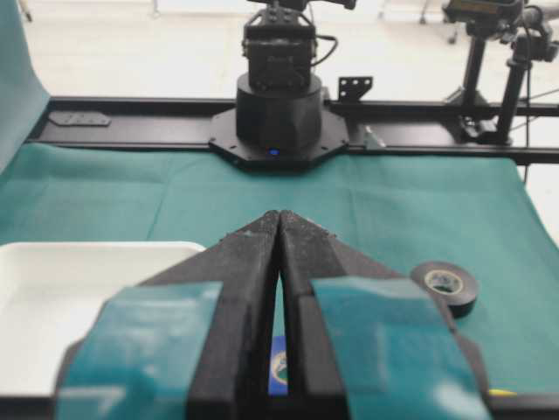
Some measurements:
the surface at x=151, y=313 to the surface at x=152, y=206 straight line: 64.8 centimeters.
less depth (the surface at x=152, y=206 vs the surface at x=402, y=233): The surface at x=402, y=233.
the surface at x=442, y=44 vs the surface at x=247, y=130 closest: The surface at x=247, y=130.
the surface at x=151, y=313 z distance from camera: 6.6 centimeters.
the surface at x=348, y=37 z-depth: 382.9 centimeters.
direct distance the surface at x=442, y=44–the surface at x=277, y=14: 331.1 centimeters.
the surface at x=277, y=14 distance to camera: 70.9 centimeters.
